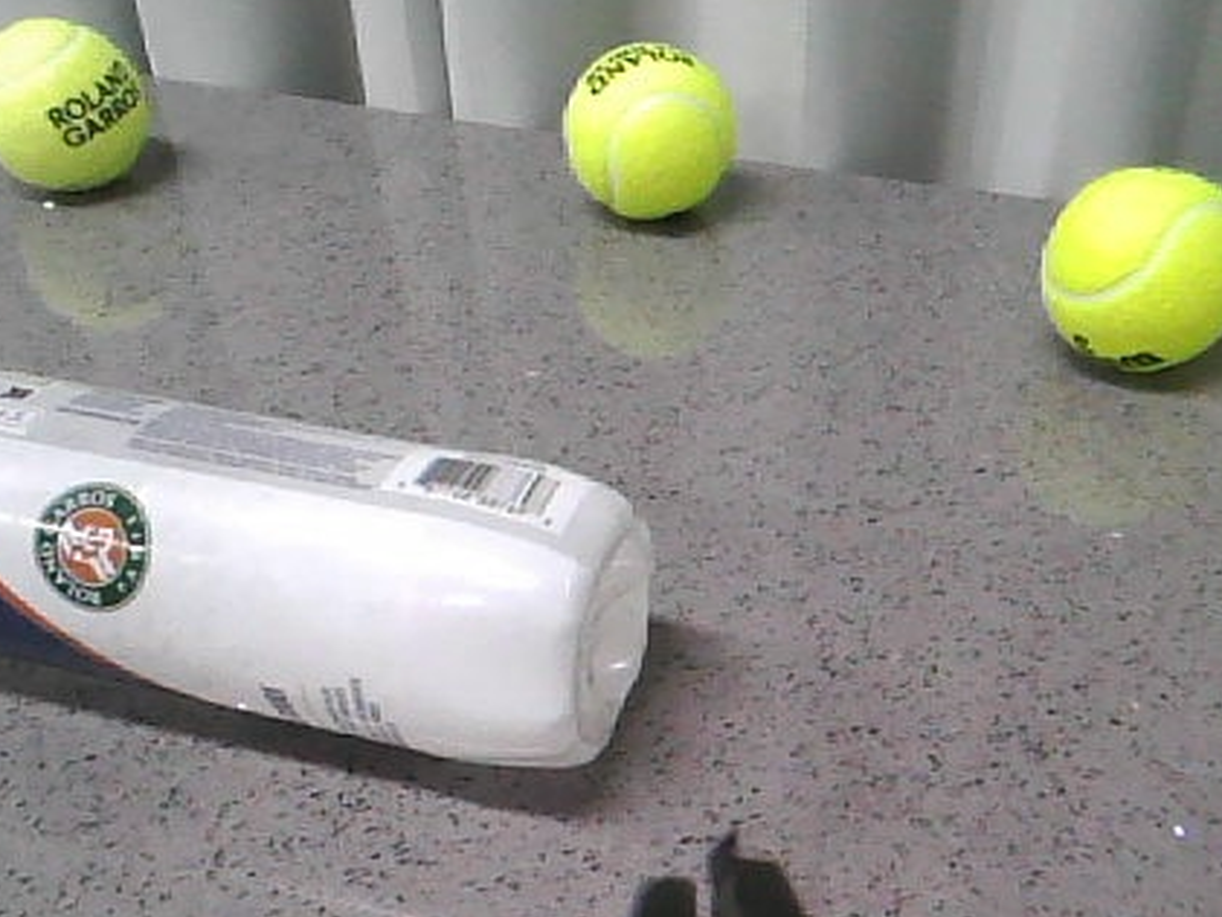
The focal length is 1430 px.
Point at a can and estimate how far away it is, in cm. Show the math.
Pixel: (428, 599)
Edge pixels: (181, 690), (229, 413)
Apparent span = √((229 - 181)² + (690 - 413)²) = 281 px
Physical span ≈ 6.7 cm
Distance from the camera = focal length × physical span / apparent span = 1430 × 6.7 / 281 = 34.1 cm
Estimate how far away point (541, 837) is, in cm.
33.8
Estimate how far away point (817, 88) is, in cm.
61.4
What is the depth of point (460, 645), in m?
0.312
